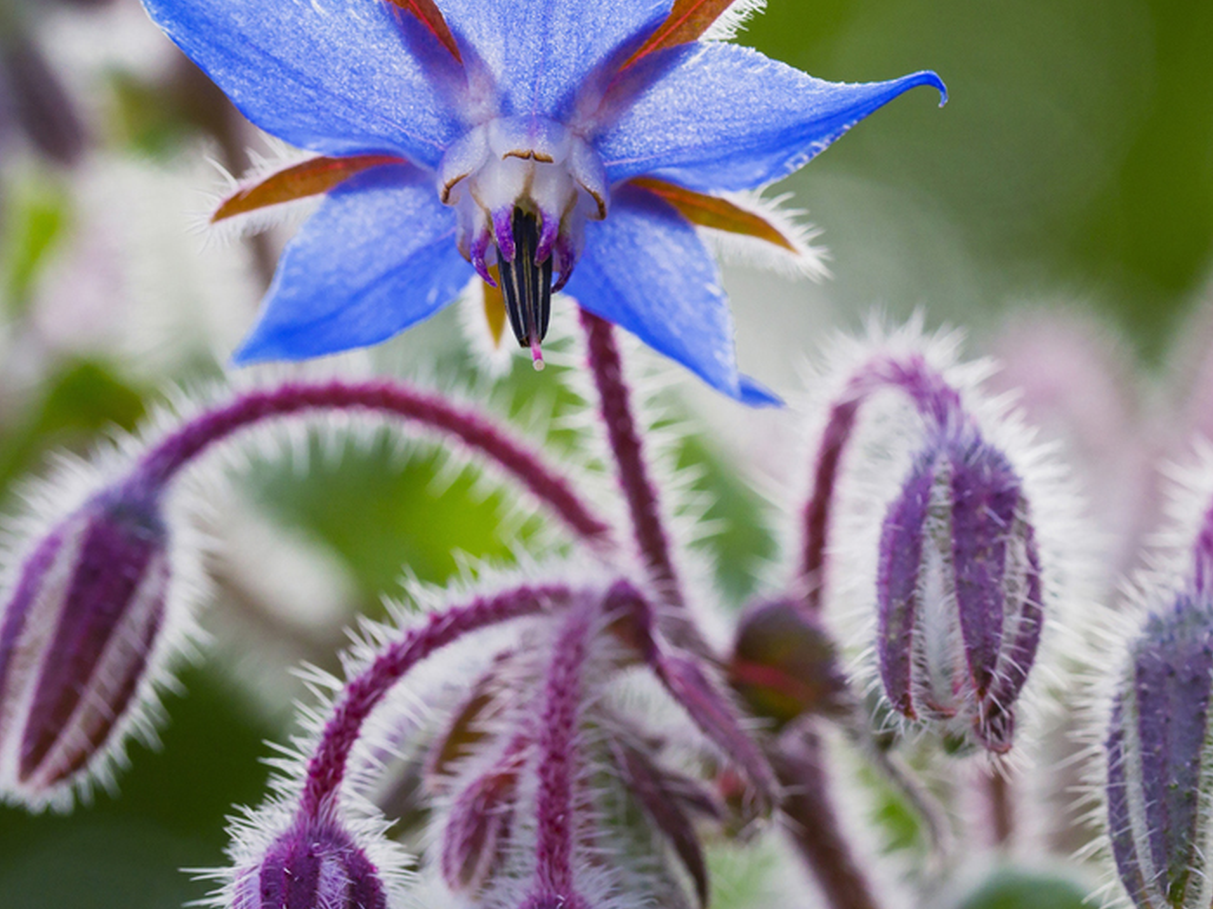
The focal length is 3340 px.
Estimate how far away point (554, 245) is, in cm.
10.4
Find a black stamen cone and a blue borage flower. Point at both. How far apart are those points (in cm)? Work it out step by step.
Black stamen cone: pixel (526, 285), depth ≈ 10.6 cm
Blue borage flower: pixel (509, 115), depth ≈ 10.6 cm
Offset in the image plane ≈ 0.5 cm
Depth offset = 10.6 - 10.6 = 0.0 cm
Total distance = sqrt(offset in the image plane^2 + depth offset^2) = sqrt(0.5^2 + 0.0^2) = 0.5 cm
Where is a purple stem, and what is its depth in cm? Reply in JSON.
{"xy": [379, 406], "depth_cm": 11.4}
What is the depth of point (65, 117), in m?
0.15
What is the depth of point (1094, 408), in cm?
15.6
